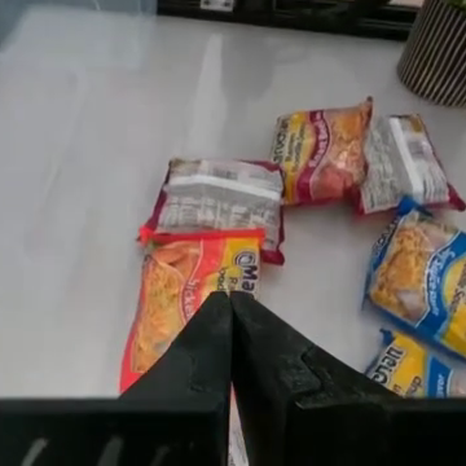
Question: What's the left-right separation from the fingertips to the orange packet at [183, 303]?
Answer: That's 1.9 cm to the left.

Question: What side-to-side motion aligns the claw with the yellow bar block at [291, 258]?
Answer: I can't tell, because I don't see any yellow bar block.

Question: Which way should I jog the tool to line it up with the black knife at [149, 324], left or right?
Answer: I don't see the black knife anywhere in the frame.

